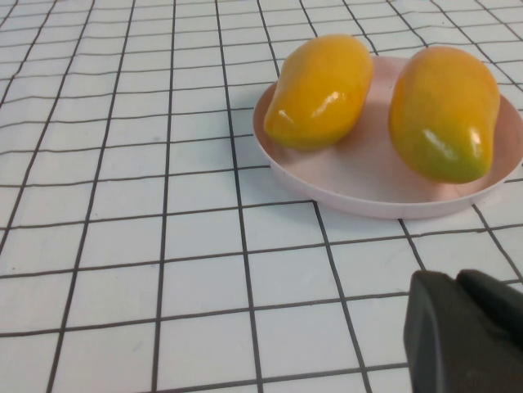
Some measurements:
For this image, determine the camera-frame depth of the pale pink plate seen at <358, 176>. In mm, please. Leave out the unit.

330

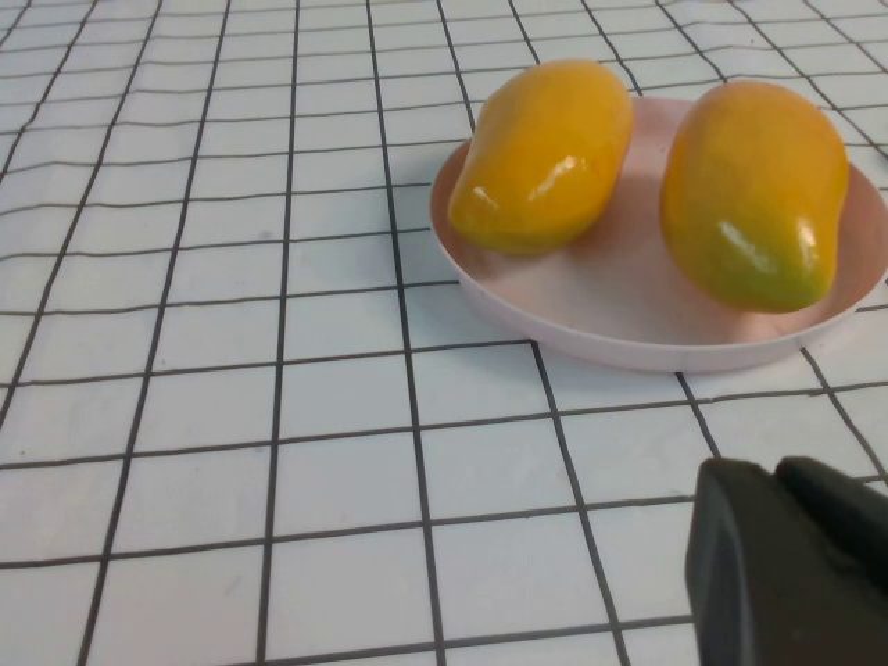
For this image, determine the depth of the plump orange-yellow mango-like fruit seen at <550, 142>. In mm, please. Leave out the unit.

321

